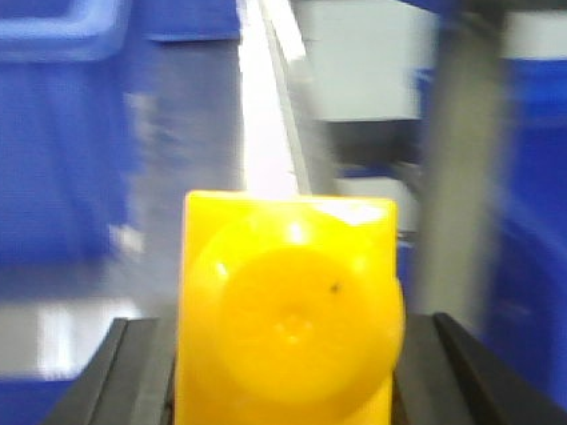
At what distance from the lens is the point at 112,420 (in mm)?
89

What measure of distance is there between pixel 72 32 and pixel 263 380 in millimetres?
308

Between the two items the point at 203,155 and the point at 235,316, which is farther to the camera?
the point at 203,155

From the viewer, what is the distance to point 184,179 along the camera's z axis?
0.52m

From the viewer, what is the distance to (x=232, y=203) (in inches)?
3.79

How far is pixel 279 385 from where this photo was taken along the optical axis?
8.1cm

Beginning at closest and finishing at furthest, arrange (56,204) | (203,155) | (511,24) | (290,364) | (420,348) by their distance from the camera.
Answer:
1. (290,364)
2. (420,348)
3. (511,24)
4. (56,204)
5. (203,155)

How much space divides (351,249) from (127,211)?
0.40m

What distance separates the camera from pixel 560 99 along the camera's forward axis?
102.3cm

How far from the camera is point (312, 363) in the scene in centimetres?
8.1

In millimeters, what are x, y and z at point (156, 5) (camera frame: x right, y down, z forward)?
(-138, -225, 715)

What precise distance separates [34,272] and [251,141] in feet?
0.72

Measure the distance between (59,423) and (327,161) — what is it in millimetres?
490

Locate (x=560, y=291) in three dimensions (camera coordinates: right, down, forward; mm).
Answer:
(229, 65, 556)

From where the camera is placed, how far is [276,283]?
3.23 inches

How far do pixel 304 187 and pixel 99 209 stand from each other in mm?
178

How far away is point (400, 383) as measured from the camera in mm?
99

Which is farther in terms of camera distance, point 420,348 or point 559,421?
point 420,348

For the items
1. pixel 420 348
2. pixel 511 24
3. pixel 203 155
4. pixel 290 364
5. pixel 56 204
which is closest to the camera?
pixel 290 364

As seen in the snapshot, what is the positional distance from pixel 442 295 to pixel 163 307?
0.584ft

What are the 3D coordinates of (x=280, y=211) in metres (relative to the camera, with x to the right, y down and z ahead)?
(0.000, 0.000, 0.090)

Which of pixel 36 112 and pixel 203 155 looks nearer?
pixel 36 112

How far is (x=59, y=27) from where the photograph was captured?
1.146 ft
